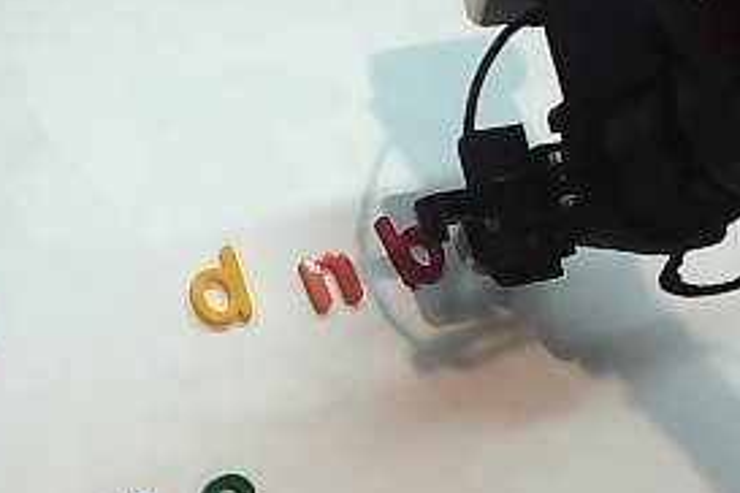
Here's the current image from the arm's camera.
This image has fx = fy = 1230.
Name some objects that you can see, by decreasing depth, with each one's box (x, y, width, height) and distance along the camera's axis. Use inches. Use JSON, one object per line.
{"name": "colorful plastic letter", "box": [298, 252, 65, 62], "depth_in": 20.0}
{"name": "colorful plastic letter", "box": [190, 244, 62, 84], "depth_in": 19.6}

